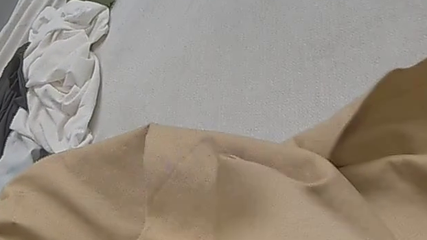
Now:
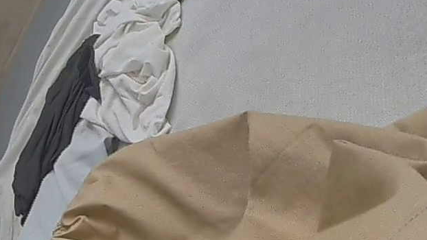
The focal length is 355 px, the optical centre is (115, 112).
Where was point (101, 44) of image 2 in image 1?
[30, 53]
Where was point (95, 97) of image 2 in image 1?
[23, 108]
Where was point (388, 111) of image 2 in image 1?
[297, 121]
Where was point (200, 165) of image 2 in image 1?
[107, 180]
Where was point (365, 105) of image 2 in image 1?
[274, 115]
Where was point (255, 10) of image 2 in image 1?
[175, 16]
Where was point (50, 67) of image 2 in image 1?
out of view
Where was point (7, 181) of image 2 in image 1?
out of view
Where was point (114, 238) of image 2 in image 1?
out of view
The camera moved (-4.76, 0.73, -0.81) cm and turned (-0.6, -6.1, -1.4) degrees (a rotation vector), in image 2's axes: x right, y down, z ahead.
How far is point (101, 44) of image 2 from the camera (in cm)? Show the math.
Match in image 1: (30, 53)
Lens distortion: small
Without the rotation = (30, 53) rotated by (0.6, 6.1, 1.4) degrees = (70, 49)
Disparity in x = 70 - 101 = -31 px
Pixels from centre = 70 - 115 = -45 px
Depth = (focal length · move right - pixels from centre · move ahead) / disparity = (355 · (-4.76) - (-45) · (-0.81)) / (-31) = (-1689.8 - 36.45) / (-31) = -1726.25 / (-31) = 55.7 cm
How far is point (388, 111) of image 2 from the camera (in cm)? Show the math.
Match in image 1: (297, 121)
Lens distortion: too large to triangulate
Depth ≈ 19.9 cm
